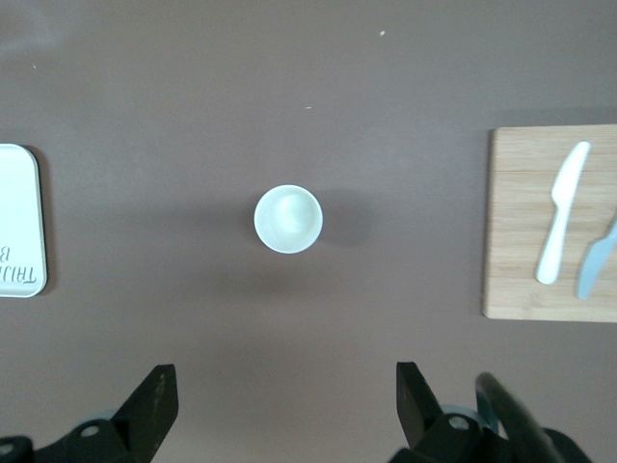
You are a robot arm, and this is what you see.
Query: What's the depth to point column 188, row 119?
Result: approximately 0.495 metres
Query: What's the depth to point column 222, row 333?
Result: approximately 0.526 metres
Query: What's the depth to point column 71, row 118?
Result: approximately 0.513 metres
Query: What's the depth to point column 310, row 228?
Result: approximately 0.470 metres
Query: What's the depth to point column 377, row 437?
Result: approximately 0.520 metres
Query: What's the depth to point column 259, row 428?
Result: approximately 0.537 metres
